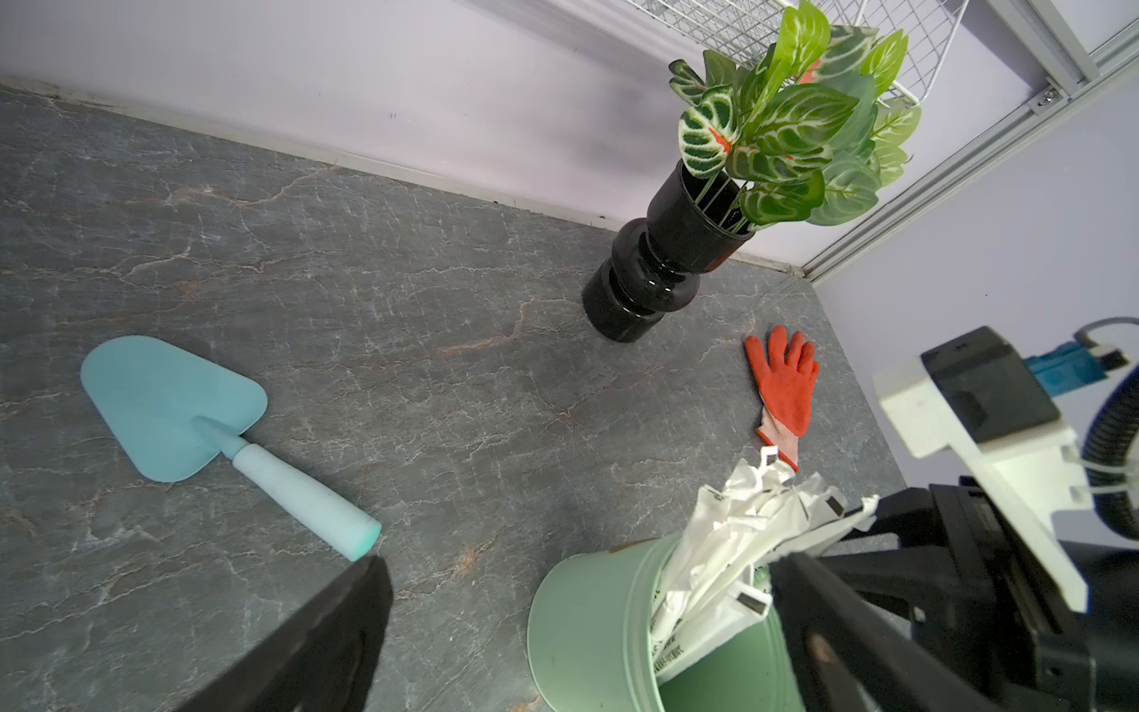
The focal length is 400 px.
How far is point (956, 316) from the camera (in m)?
0.620
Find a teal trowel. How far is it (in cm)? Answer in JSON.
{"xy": [175, 406], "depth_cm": 26.1}
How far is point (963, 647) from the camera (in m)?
0.145
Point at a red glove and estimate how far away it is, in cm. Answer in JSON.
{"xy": [785, 372], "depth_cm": 58.0}
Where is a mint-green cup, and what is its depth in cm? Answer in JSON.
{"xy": [591, 612], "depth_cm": 23.4}
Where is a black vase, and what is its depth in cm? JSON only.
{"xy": [670, 245], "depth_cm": 35.5}
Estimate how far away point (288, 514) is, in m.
0.269
